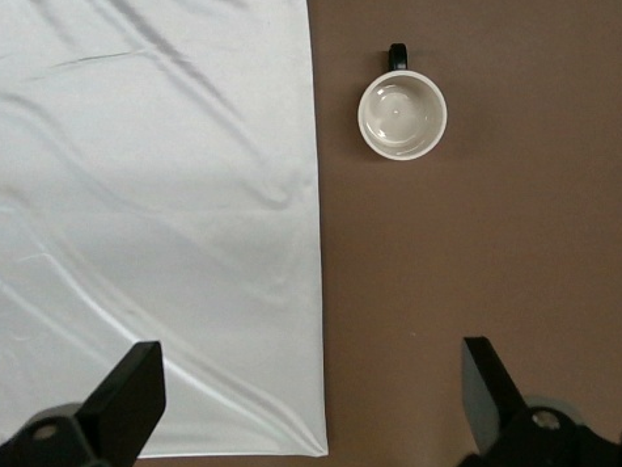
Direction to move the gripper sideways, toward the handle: right.
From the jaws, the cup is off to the right as seen in the photo.
